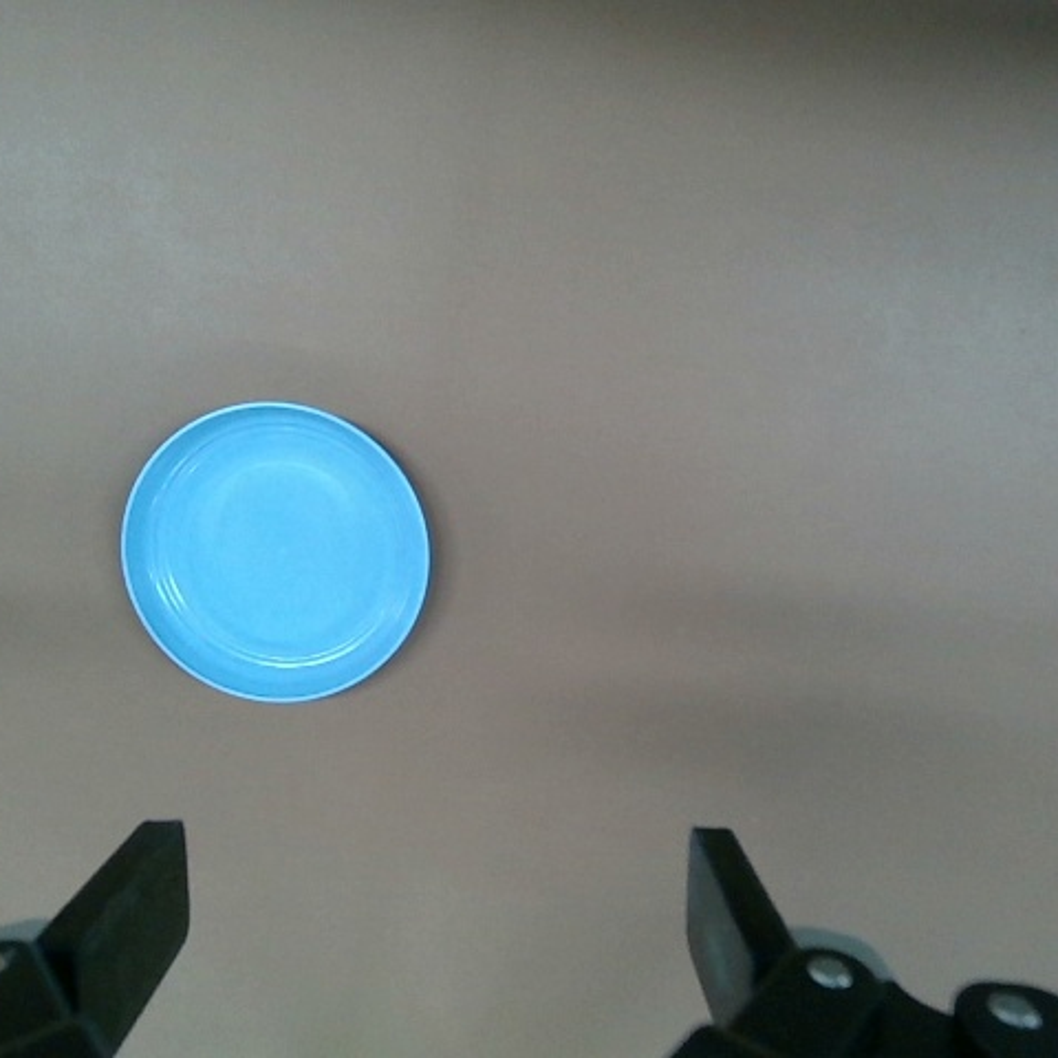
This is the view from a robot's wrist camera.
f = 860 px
The blue plate is roughly 19.9 cm across.
Along the camera's viewing axis, the blue plate is 56.4 cm out.
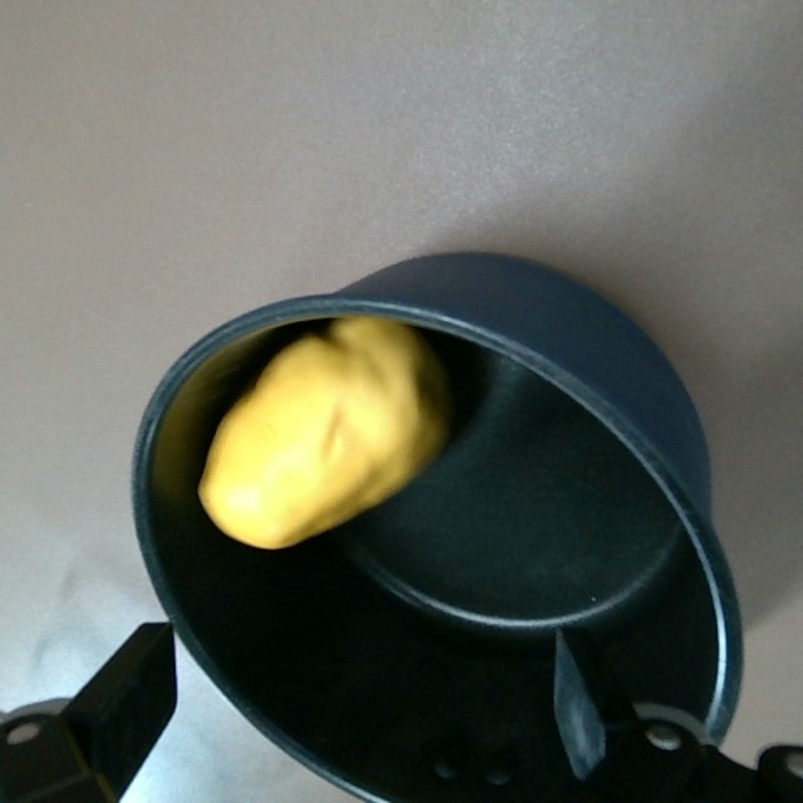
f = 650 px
The yellow potato is roughly 5.3 cm across.
Along the camera's viewing axis, the yellow potato is 18.2 cm out.
